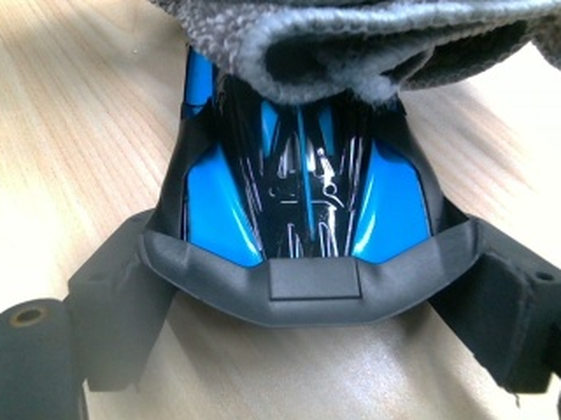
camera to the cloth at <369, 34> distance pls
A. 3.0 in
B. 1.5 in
A
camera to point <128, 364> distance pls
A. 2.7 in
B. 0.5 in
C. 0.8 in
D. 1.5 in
A
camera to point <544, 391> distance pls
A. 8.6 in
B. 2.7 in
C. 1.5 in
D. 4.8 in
B
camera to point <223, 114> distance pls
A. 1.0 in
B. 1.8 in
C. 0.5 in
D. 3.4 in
D
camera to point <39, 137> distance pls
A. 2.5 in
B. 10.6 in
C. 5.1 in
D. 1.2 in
C
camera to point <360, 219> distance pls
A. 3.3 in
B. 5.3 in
A
